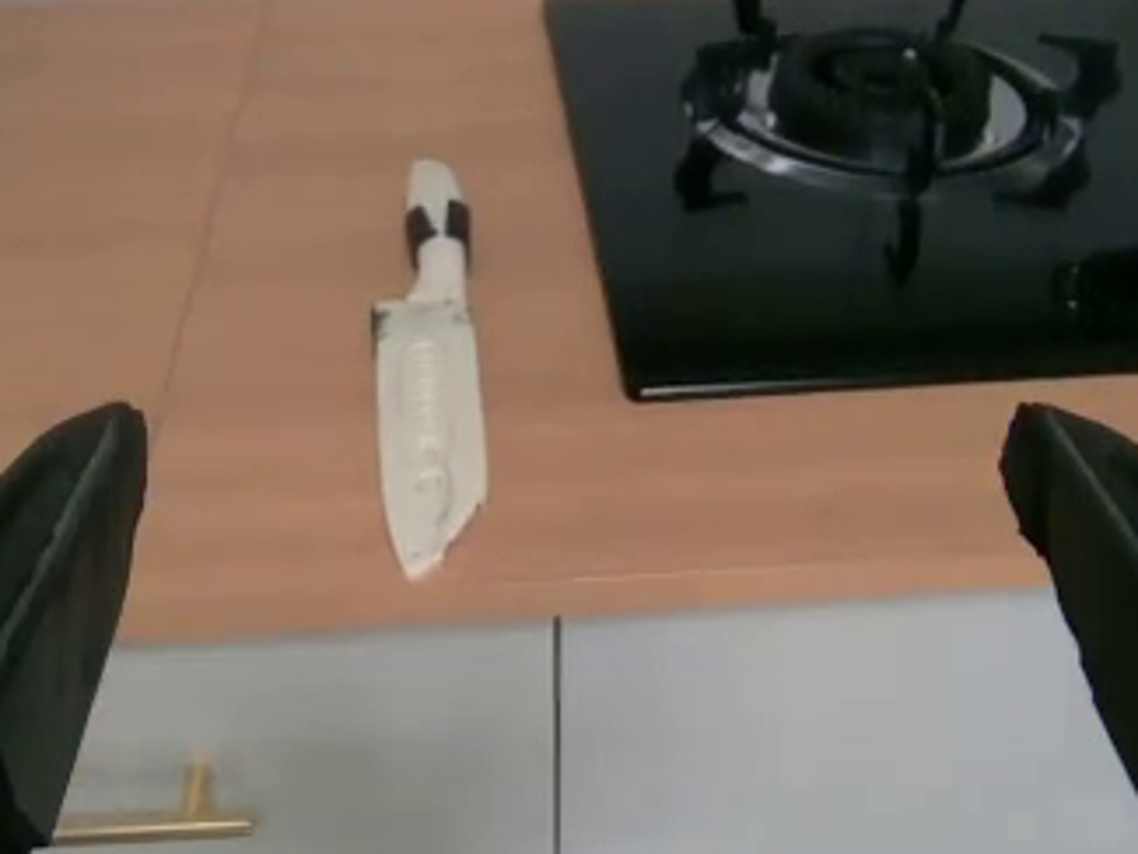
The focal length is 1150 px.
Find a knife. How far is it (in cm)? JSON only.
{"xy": [432, 362], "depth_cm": 40.8}
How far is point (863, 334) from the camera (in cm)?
43.5
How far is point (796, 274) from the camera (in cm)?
46.3
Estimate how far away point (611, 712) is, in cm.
45.6
